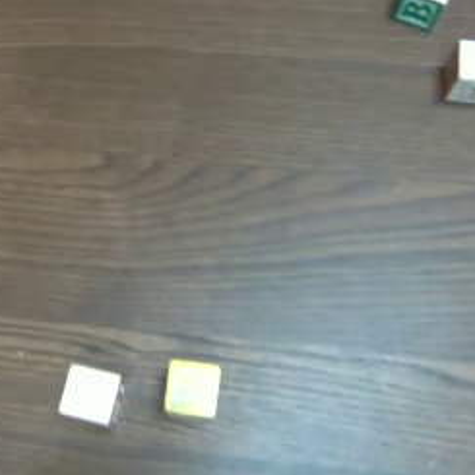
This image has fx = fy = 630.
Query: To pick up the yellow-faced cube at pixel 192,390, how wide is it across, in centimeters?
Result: About 3.1 cm across.
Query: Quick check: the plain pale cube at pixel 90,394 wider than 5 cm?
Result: No
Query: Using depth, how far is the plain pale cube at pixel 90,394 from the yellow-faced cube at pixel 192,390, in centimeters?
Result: About 5.9 cm, straight-line.
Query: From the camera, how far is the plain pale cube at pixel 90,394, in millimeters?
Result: About 365 mm from the camera.
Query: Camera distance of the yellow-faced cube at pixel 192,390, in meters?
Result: The depth is 0.362 m.
